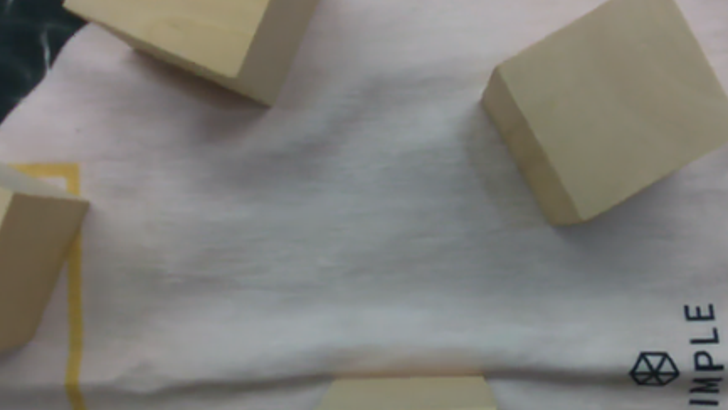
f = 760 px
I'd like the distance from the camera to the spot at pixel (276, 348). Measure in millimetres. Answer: 303 mm or so.
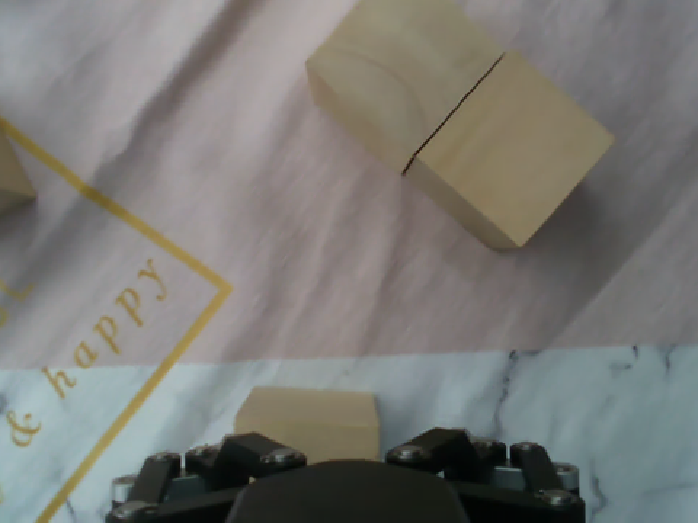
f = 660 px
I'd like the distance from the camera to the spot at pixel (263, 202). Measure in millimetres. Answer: 329 mm or so.
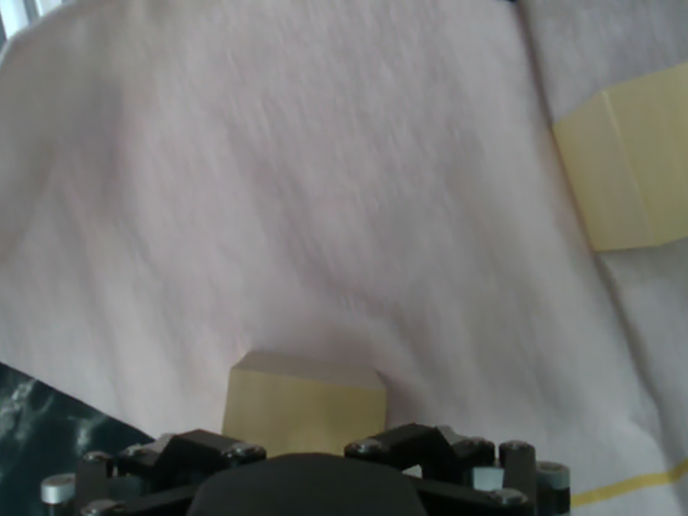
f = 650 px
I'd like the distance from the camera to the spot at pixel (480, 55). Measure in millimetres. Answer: 297 mm or so.
